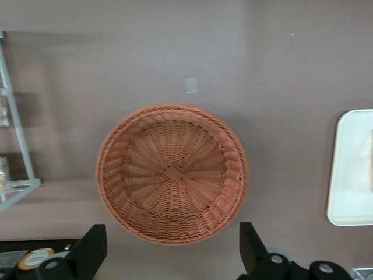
range the empty basket at pixel 111,192 to the tray at pixel 349,174	51.5 centimeters.
depth at the empty basket at pixel 111,192	46.1 centimeters.
the tray at pixel 349,174 depth (from camera)	49.4 centimeters.
estimated depth of pixel 226,239	53.6 centimeters.
pixel 349,55 camera depth	44.0 centimeters.
